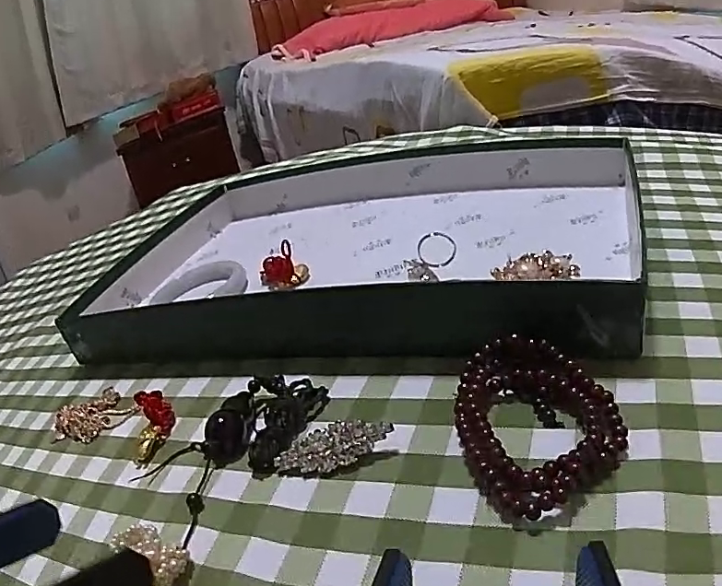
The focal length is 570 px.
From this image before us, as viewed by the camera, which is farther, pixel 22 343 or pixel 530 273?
pixel 22 343

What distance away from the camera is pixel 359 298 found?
0.23 meters

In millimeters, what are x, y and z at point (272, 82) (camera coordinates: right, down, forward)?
(-316, -704, 1779)

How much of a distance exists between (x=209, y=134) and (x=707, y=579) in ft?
7.63

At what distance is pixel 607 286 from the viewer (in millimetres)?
185

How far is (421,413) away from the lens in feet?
0.67

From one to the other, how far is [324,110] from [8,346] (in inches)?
34.08

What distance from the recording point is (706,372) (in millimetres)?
180

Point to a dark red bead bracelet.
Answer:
[564,473]

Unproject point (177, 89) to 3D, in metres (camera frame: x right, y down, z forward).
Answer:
(-0.799, -0.882, 2.210)

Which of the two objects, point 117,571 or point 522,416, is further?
point 522,416

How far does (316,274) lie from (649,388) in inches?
8.10

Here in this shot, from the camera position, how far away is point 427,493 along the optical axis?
16.9cm

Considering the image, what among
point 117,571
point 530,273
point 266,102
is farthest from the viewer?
point 266,102

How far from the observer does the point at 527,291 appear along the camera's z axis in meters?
0.20

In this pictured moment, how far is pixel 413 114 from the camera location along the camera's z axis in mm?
748

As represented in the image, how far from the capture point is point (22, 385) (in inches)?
13.60

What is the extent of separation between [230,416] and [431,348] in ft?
0.28
